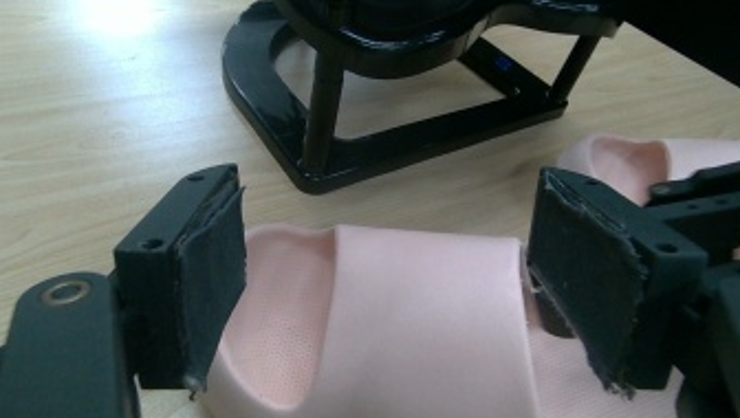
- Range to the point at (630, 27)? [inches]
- about 24.7 in
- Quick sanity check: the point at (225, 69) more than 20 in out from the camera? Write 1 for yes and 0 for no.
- 0
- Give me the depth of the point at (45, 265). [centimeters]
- about 22.5 cm
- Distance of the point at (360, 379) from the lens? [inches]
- about 6.6 in
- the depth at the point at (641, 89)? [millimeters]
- about 502 mm
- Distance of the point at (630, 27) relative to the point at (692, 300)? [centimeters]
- about 67.2 cm
